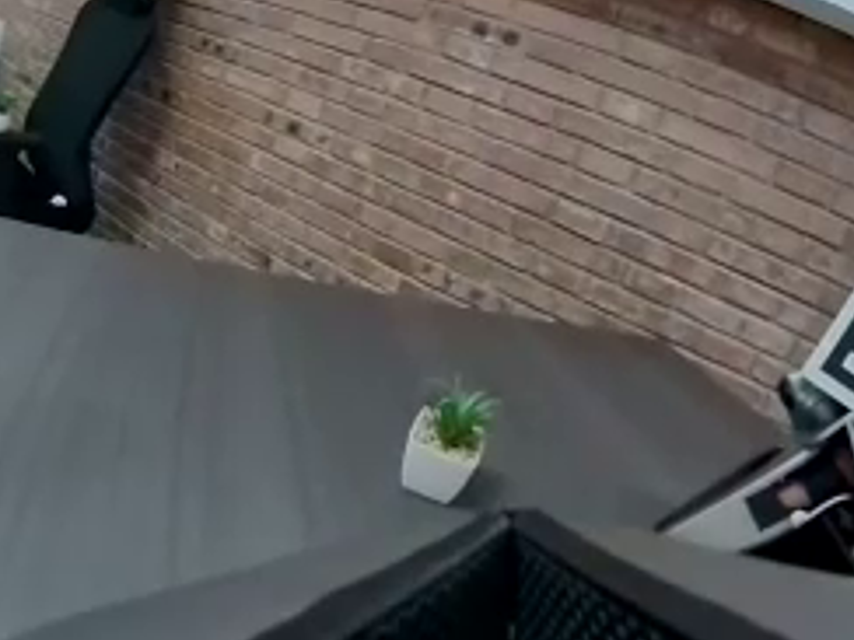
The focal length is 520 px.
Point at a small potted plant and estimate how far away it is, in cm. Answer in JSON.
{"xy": [446, 438], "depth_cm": 36.6}
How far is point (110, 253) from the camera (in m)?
0.508
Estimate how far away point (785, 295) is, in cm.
93.1
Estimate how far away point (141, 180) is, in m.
1.444
